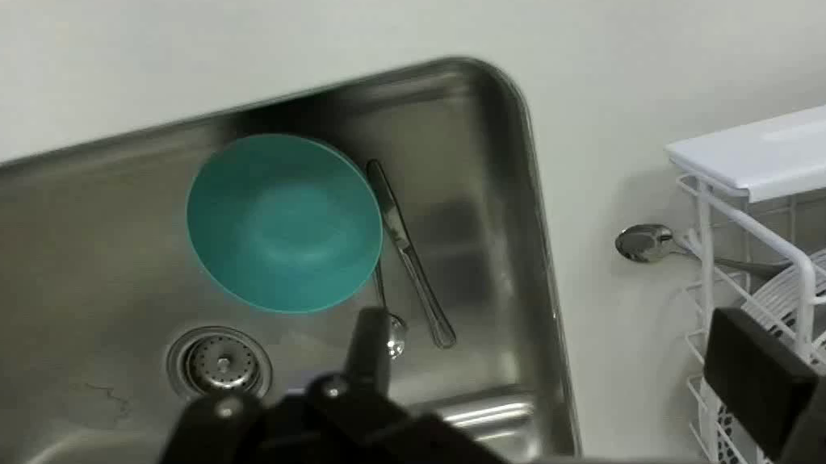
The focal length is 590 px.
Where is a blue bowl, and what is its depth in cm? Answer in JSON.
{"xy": [285, 225], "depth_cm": 59.2}
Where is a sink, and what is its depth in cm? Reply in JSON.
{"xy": [58, 294], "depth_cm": 61.8}
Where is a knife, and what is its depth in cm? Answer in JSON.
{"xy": [413, 257], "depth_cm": 61.0}
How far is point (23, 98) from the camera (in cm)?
40.3
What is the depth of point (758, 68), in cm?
40.4
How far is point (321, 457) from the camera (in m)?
0.114
